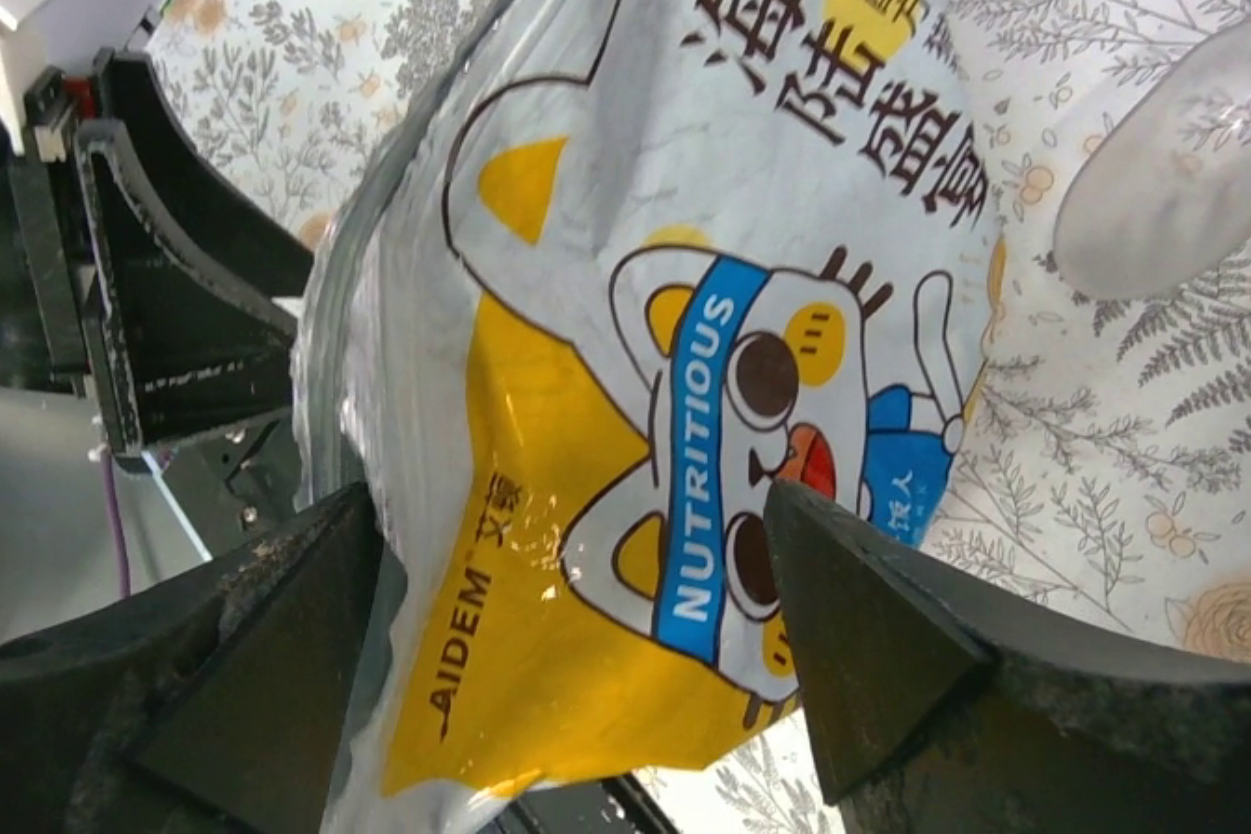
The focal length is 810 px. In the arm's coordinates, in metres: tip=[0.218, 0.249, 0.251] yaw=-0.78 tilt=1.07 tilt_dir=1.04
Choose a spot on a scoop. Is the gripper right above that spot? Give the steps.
Scoop: at (1240, 125)
Spot straight below the gripper: (640, 497)
Error right in the image ≈ 0.177 m
Error up in the image ≈ 0.147 m
Image right, in the arm's axes = (cos(yaw), sin(yaw)) = (cos(-0.78), sin(-0.78)) = (0.711, -0.703)
Image up, in the arm's axes = (-sin(yaw), cos(yaw)) = (0.703, 0.711)
Move = error right · image right + error up · image up = 0.177 · (0.711, -0.703) + 0.147 · (0.703, 0.711) = (0.229, -0.020) m
Target = tip + move = (0.218, 0.249) + (0.229, -0.020) = (0.447, 0.229) m
Distance to move = √(0.229² + (-0.020)²) = 0.230 m
Lined up (within 0.02 m)? 0.230 ≥ 0.02, so no
